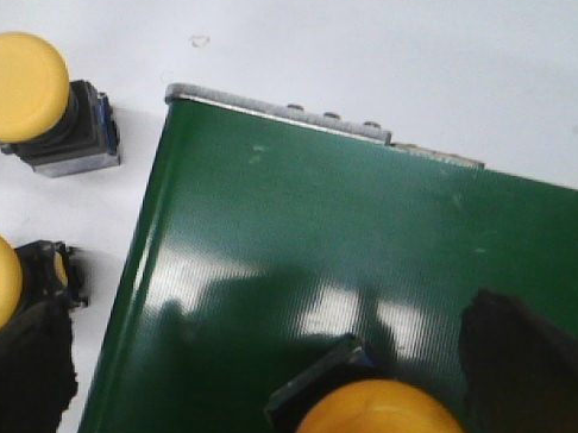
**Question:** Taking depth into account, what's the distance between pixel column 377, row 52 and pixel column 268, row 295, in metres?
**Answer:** 0.143

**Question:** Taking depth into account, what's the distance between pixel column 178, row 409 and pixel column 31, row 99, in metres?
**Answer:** 0.114

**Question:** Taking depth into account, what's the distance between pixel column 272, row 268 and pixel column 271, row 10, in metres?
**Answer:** 0.145

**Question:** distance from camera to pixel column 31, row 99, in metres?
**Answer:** 0.195

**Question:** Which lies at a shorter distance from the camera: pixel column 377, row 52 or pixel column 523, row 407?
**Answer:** pixel column 523, row 407

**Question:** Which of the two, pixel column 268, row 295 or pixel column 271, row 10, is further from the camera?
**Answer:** pixel column 271, row 10

